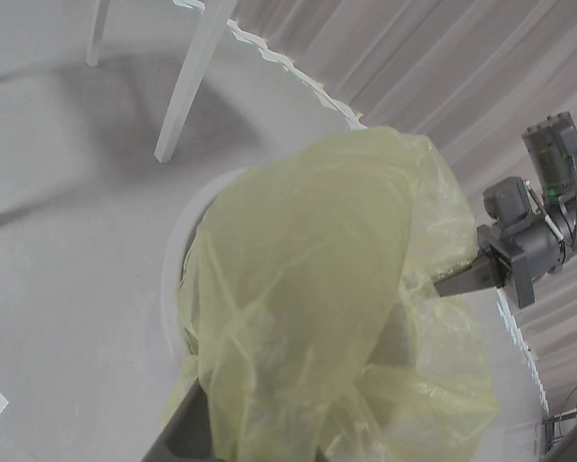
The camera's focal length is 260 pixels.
* **how much farther the surface at (x=118, y=91) is than the surface at (x=126, y=413) (m):** 0.229
* **spatial distance the surface at (x=421, y=124) to the surface at (x=248, y=81) (m):** 0.827
* **the surface at (x=421, y=124) distance from lens (m):** 1.125
* **nearer to lens (the surface at (x=294, y=52) / the surface at (x=100, y=373)):** surface at (x=100, y=373)
* **the surface at (x=64, y=177) depth (m):** 0.303
* **the surface at (x=248, y=81) z distance from camera (m):** 0.833
* **Euclidean distance the surface at (x=100, y=373) to the surface at (x=64, y=177) (m):** 0.309
